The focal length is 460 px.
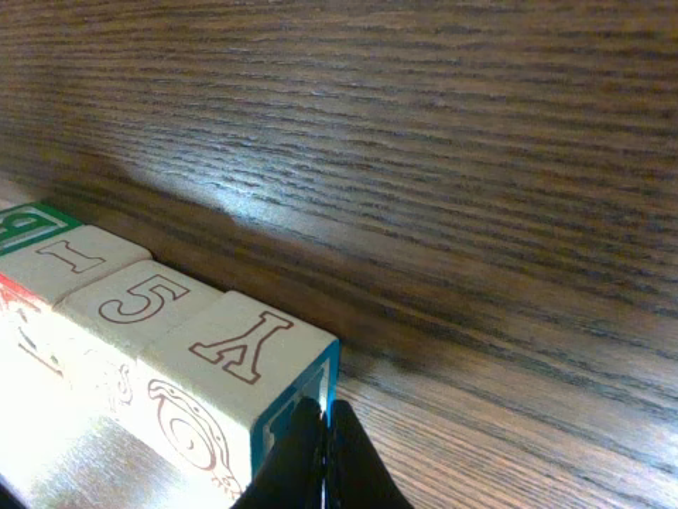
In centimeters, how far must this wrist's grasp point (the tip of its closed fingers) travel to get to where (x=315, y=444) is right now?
2.1

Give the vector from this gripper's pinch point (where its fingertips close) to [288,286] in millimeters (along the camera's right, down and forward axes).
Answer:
(-7, -27, 9)

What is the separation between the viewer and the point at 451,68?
2.69 inches

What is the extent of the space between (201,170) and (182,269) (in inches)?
1.27

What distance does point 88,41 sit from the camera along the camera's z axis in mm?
108

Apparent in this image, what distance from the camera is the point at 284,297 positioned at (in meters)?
0.107

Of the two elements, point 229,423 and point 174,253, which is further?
point 174,253

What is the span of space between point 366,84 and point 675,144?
1.74 inches

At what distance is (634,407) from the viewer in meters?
0.074

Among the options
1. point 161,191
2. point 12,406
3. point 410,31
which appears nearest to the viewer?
point 410,31

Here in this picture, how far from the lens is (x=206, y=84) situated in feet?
0.307

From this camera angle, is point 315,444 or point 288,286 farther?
point 288,286

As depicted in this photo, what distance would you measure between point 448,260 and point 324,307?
32 millimetres

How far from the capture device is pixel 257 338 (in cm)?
9.7

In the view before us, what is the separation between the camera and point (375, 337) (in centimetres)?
9.7

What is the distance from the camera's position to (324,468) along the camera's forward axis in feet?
0.256

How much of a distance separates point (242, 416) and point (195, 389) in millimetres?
11

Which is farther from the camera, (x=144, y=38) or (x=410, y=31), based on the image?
(x=144, y=38)

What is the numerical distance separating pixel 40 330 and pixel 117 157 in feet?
0.160

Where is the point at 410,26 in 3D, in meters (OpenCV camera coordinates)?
(0.011, -0.034, 0.069)

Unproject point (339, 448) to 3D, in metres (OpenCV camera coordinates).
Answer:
(0.000, 0.030, 0.071)

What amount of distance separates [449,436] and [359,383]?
2.2cm

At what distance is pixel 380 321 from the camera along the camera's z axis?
0.094 metres

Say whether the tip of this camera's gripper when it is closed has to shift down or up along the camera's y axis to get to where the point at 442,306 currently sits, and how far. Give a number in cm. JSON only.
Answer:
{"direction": "up", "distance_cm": 2.5}

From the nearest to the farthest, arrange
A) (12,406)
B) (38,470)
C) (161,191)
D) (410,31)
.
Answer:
(410,31) < (161,191) < (12,406) < (38,470)

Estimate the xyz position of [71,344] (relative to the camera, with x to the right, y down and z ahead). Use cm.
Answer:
(-6.4, 2.1, 10.6)

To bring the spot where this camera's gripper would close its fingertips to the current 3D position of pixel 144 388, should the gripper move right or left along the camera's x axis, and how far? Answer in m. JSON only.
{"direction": "left", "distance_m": 0.037}
